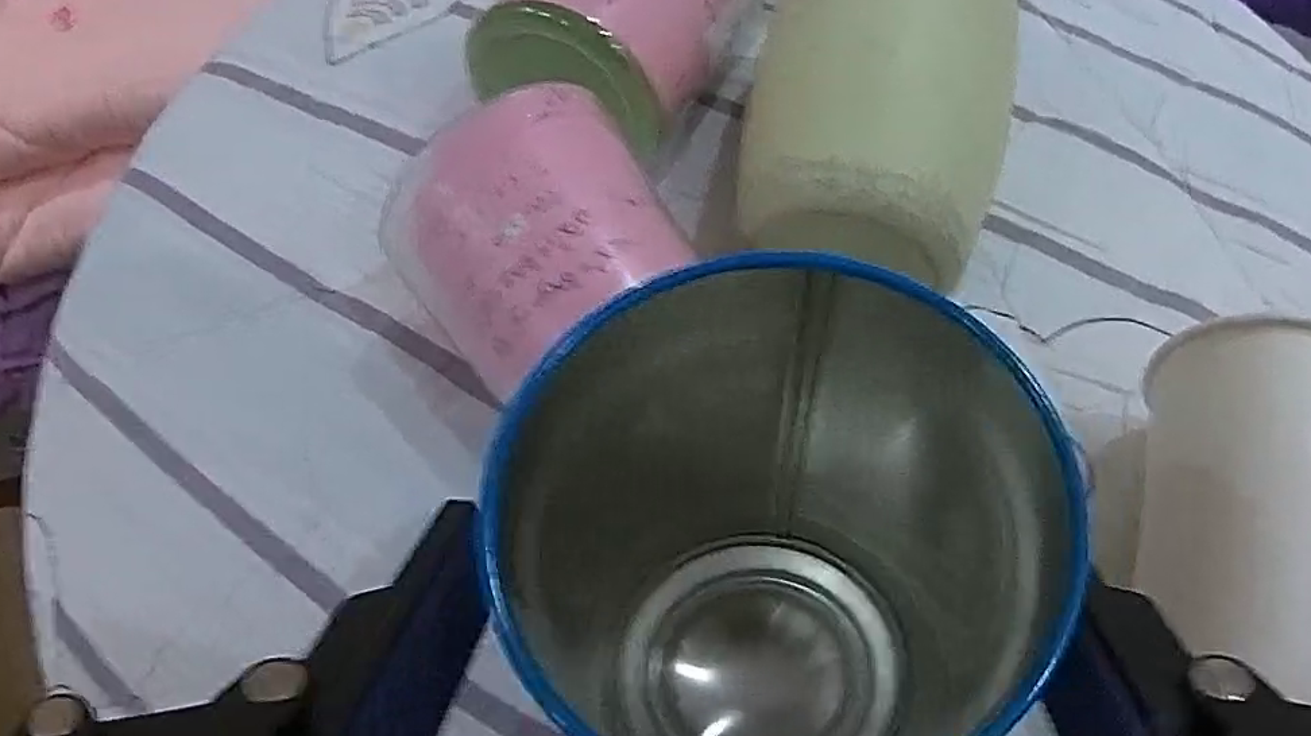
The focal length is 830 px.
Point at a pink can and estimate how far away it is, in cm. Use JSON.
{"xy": [523, 219], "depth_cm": 17.5}
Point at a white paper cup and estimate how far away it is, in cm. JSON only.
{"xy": [1265, 463], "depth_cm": 14.5}
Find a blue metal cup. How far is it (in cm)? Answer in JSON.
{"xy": [785, 523], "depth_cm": 13.7}
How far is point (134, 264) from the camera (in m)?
0.225
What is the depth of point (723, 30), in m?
0.248
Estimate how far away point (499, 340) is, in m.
0.174
